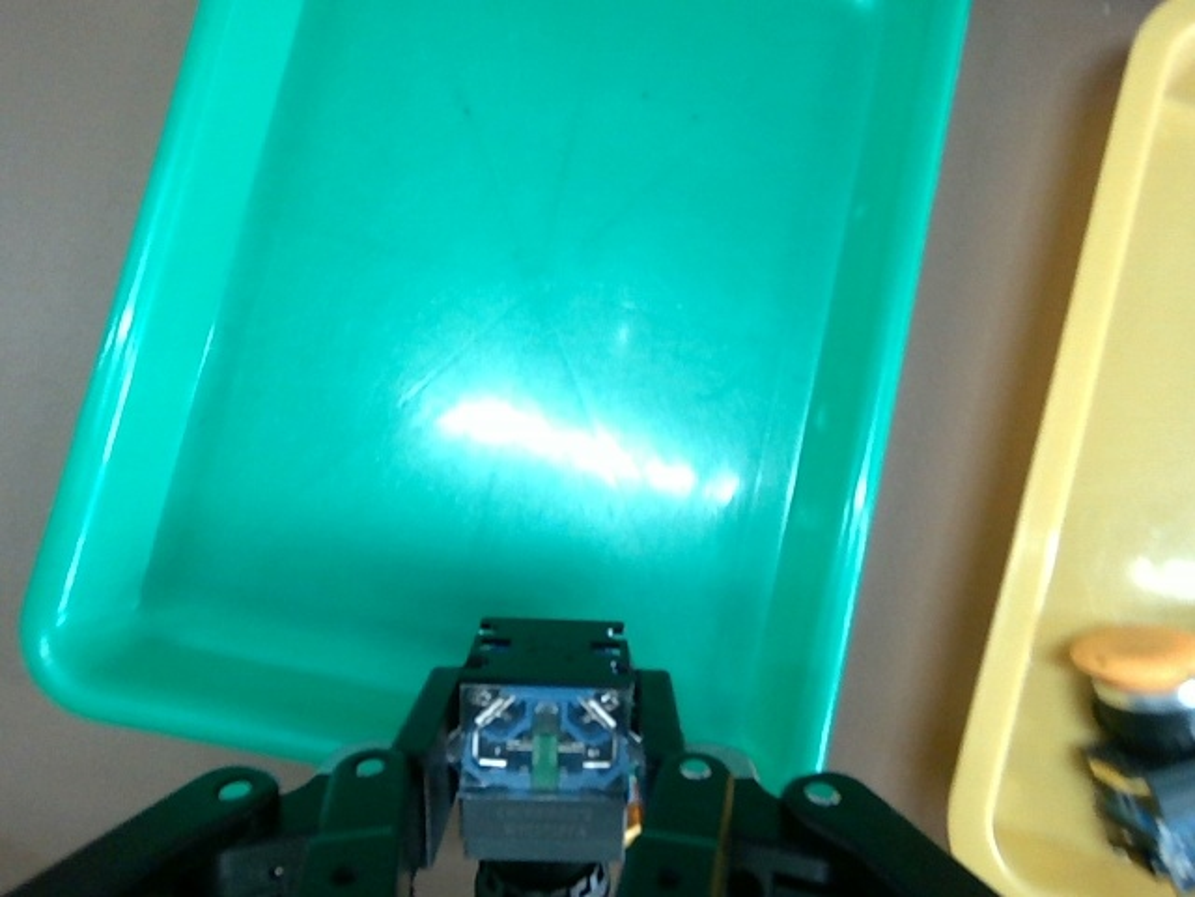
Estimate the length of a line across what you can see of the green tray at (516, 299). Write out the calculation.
Physical span ~ 25.2 cm
Opposite edges: (121, 282), (888, 428)
Span in the image = sqrt((888 - 121)**2 + (428 - 282)**2) = 781 px
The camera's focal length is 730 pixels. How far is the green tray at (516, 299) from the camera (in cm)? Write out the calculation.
Distance = focal length * physical span / span in the image = 730 * 25.2 / 781 = 23.6 cm
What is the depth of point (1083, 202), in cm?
27.4
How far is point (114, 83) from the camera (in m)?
0.256
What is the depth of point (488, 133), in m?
0.263
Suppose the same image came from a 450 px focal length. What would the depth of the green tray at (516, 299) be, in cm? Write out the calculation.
Distance = focal length * physical span / span in the image = 450 * 25.2 / 781 = 14.5 cm
